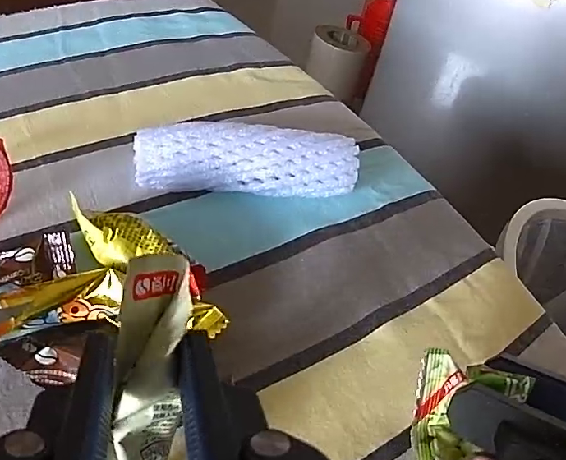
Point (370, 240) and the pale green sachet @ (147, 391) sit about 16.4 cm from each other.
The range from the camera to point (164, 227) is 23.0 cm.
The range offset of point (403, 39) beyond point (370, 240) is 55.9 cm.
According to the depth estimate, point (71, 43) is 32.8 cm from the camera.
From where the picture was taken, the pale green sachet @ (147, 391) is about 11.8 cm away.
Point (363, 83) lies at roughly 109.4 cm from the camera.
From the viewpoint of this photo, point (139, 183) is 23.8 cm away.
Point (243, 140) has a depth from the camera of 23.9 cm.
